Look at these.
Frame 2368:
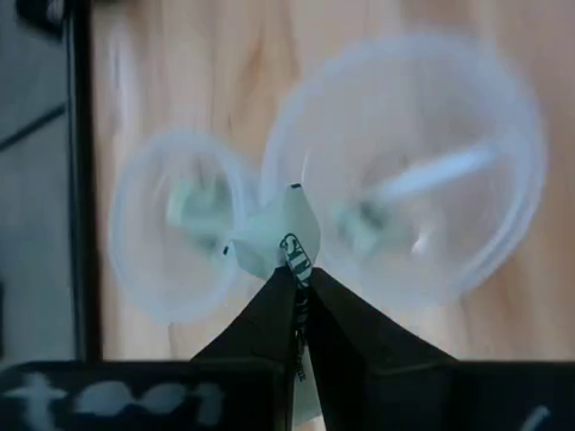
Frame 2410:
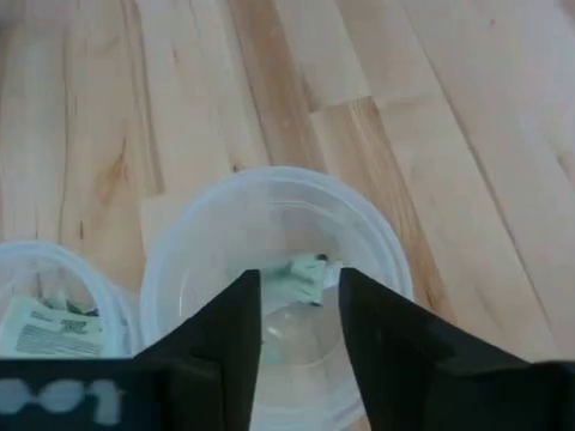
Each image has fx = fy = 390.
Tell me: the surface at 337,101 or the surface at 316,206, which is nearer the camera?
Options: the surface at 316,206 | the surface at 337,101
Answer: the surface at 316,206
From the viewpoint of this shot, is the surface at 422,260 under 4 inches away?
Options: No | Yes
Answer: No
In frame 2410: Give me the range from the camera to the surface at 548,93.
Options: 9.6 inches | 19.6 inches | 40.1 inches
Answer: 9.6 inches
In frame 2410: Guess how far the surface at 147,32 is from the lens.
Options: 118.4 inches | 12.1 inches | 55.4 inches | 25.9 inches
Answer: 12.1 inches
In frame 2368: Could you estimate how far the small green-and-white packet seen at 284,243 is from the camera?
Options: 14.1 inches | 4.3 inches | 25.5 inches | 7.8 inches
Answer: 4.3 inches
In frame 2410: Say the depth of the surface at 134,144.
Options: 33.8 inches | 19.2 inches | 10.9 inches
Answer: 10.9 inches
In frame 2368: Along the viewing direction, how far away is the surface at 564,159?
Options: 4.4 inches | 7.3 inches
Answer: 7.3 inches
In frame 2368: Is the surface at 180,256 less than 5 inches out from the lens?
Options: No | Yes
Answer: No
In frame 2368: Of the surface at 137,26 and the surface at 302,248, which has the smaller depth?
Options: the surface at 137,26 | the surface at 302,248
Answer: the surface at 302,248
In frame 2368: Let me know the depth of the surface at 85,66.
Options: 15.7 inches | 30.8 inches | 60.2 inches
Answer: 15.7 inches
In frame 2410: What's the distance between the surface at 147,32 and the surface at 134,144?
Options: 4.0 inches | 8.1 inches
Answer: 4.0 inches
